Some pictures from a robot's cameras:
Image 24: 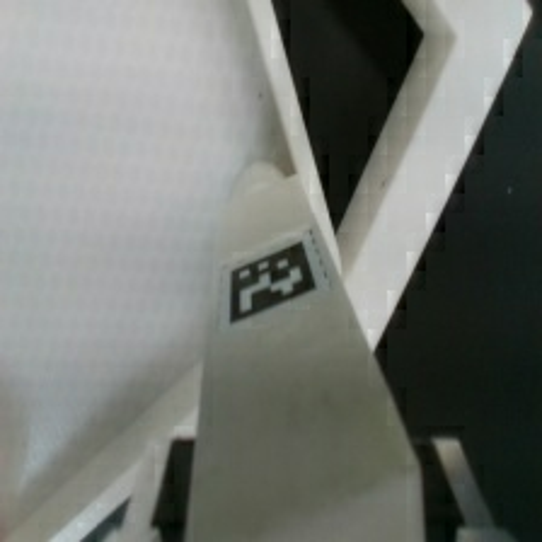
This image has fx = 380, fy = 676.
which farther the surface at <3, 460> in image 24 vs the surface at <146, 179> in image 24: The surface at <3, 460> in image 24.
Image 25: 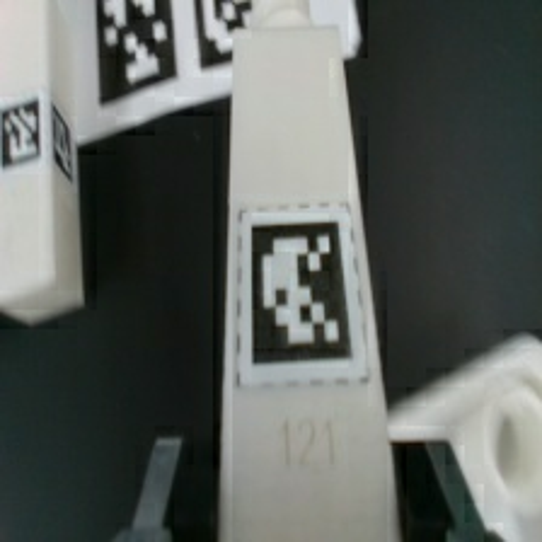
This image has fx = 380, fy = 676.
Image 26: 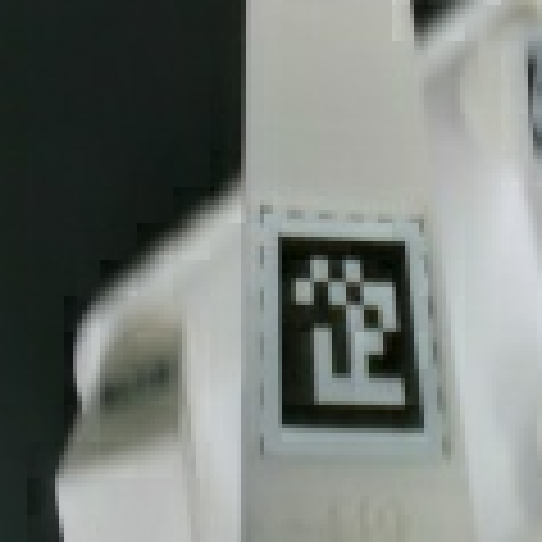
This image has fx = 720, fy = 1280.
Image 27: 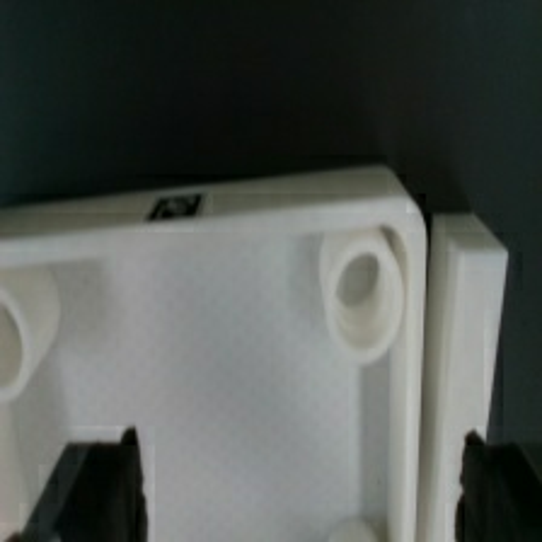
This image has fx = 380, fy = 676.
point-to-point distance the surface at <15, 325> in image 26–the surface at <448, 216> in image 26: 0.187 m.
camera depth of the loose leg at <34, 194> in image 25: 0.194 m.
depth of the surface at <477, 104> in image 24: 0.140 m.
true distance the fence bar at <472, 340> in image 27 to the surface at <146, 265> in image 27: 0.154 m.
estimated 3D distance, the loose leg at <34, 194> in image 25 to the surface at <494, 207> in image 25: 0.251 m.
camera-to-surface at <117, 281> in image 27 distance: 0.192 m.
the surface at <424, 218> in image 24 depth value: 0.147 m.
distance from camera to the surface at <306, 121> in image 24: 0.165 m.
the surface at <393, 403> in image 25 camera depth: 0.208 m.
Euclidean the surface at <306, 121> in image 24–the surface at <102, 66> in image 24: 0.080 m.
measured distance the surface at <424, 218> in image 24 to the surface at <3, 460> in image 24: 0.185 m.
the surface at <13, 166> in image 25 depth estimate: 0.196 m.
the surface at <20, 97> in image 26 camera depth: 0.298 m.
